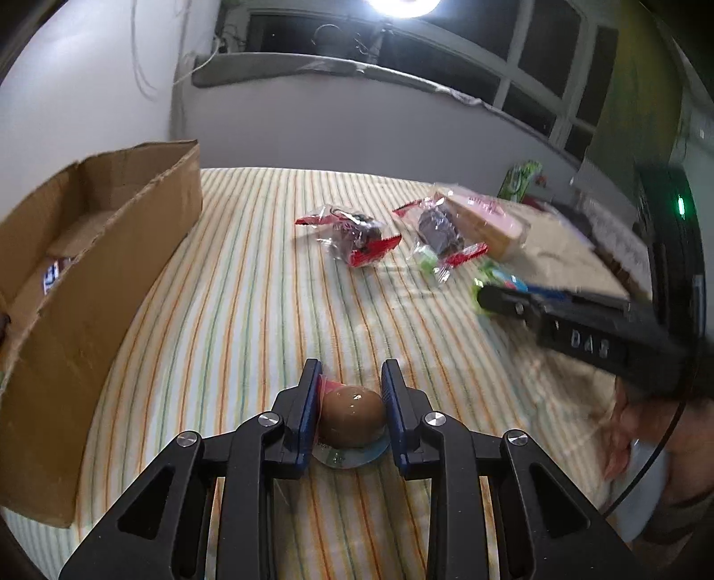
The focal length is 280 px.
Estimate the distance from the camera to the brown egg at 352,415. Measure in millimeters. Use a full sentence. Along the camera's viewing axis, the brown egg at 352,415 is 94 millimetres out.
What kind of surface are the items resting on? They are on a surface with a light covering that has thin orange and green stripes.
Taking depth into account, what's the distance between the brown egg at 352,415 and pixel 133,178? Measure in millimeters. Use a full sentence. The segment joining the brown egg at 352,415 and pixel 133,178 has a length of 259 millimetres.
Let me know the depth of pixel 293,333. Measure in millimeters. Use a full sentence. Judging by eye, pixel 293,333 is 138 millimetres from the camera.
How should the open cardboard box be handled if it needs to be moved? Hold it by its sides and keep it upright so that nothing inside spills out.
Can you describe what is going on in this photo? A black two-fingered gripper is closed around a small, round brown item in the foreground. Behind it are several shiny wrapped packets, with an open cardboard box on the left. On the right, a hand is near another black gripper-like device with a green light.
